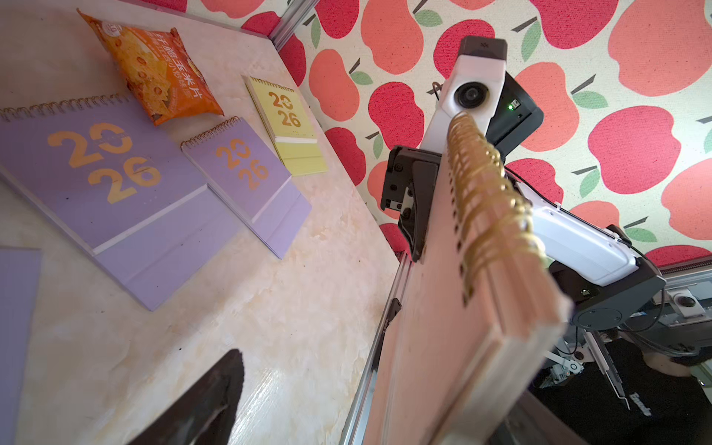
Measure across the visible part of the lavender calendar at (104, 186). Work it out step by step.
True span ≈ 16.2 cm
Endpoints: (62, 229), (162, 130)
Span in pixels = sqrt((162 - 62)^2 + (229 - 130)^2) = 141 px
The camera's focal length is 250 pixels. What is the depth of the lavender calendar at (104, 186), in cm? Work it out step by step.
Distance = focal length * true span / span in pixels = 250 * 16.2 / 141 = 28.7 cm
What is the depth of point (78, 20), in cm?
31.7
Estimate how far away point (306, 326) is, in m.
0.415
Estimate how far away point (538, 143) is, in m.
0.603
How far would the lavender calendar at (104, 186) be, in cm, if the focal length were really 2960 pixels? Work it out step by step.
Distance = focal length * true span / span in pixels = 2960 * 16.2 / 141 = 340.1 cm
